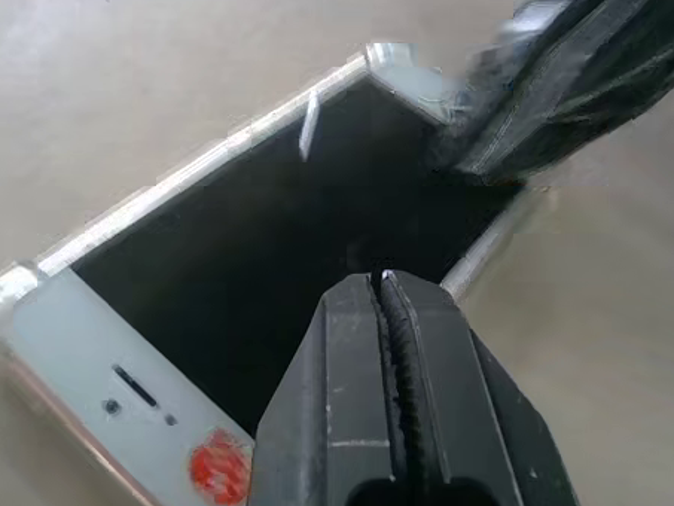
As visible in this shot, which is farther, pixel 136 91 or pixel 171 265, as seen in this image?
pixel 136 91

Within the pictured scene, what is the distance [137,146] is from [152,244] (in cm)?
3.4

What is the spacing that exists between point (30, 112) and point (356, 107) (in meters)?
0.079

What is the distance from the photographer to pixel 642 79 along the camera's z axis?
0.374ft

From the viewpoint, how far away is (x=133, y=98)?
0.480ft

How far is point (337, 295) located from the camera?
0.087 metres

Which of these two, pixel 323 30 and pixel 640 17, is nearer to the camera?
pixel 640 17

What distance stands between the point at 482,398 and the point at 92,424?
0.064 meters

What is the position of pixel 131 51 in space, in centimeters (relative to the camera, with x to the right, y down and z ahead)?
(-5.6, -5.5, 15.8)

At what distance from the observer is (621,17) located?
11.3 centimetres

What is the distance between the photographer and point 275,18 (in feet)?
0.583

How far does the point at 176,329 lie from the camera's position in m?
0.106

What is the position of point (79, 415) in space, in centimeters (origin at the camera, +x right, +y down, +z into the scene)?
(-4.2, 2.7, 9.4)

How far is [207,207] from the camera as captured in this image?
0.402 feet

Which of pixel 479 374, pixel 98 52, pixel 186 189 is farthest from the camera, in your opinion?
pixel 98 52

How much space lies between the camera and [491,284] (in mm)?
128

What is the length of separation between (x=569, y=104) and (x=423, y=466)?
8.1 centimetres
